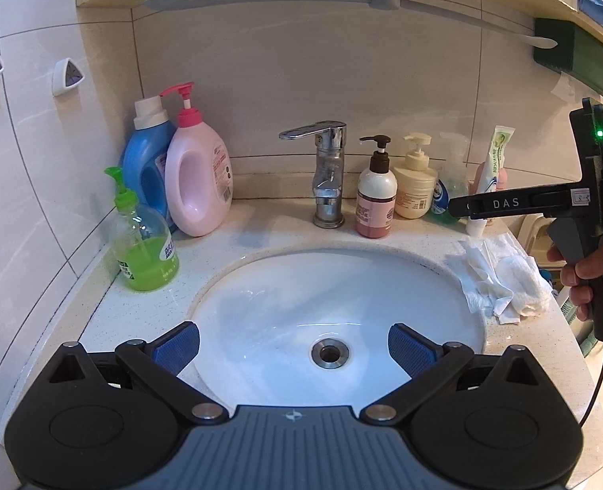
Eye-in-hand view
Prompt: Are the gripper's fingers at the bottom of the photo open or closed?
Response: Open

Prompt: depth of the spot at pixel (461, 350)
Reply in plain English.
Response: I'd estimate 8.4 cm.

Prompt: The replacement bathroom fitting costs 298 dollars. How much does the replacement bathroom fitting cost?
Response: It costs 298 dollars.

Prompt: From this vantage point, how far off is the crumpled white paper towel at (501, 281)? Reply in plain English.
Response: Close to 33.1 cm.

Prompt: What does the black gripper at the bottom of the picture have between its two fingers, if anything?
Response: Nothing

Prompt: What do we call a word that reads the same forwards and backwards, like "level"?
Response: A word like that is called a palindrome.

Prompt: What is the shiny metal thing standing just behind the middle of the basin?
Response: A chrome faucet

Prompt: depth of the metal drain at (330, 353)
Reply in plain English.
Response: The metal drain at (330, 353) sits about 47.3 cm away.

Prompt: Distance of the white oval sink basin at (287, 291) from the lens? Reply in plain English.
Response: It's about 46.5 cm away.

